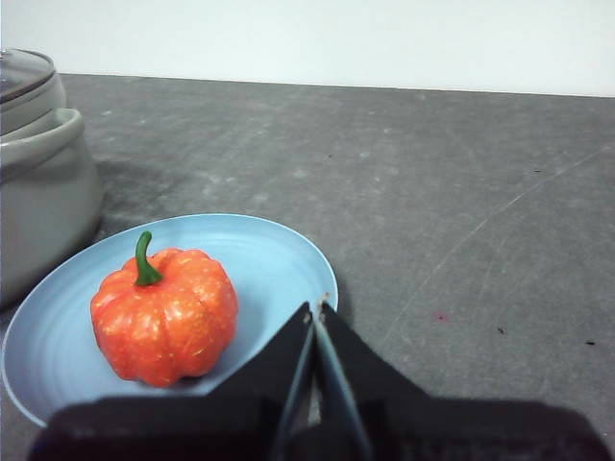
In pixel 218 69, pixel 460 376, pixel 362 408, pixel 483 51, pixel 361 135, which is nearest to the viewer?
pixel 362 408

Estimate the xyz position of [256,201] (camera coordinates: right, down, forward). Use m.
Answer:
(-0.059, -0.028, 0.428)

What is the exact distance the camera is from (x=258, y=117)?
624 millimetres

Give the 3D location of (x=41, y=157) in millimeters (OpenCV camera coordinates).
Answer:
(-162, -43, 258)

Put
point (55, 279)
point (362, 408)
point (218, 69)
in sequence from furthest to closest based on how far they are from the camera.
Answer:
point (218, 69) → point (55, 279) → point (362, 408)

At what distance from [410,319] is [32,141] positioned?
25.5 cm

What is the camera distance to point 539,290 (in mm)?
310

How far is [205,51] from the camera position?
780 mm

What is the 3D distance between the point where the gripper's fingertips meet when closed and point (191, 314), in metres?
0.117

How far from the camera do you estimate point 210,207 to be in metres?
0.420

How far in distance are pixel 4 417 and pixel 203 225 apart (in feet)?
0.590

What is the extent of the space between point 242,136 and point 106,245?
0.915 ft

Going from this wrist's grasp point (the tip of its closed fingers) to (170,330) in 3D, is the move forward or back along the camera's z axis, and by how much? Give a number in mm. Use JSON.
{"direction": "forward", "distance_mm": 91}

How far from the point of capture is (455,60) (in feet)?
2.250

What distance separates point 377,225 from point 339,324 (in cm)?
27.9

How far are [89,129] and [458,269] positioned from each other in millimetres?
530

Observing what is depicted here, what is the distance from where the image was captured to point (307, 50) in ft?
2.411

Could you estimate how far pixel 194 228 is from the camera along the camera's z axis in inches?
14.07

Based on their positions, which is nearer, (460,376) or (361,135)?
(460,376)

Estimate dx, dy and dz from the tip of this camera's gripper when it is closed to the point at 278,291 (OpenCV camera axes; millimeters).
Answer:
(-27, 19, 178)

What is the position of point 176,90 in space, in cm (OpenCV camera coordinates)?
(-23.9, -23.9, 74.7)

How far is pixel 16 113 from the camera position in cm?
26.7

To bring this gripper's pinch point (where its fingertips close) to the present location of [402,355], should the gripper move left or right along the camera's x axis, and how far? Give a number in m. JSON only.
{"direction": "right", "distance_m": 0.054}

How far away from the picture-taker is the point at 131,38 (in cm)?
80.0

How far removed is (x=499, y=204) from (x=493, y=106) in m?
0.289

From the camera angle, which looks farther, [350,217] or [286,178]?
[286,178]
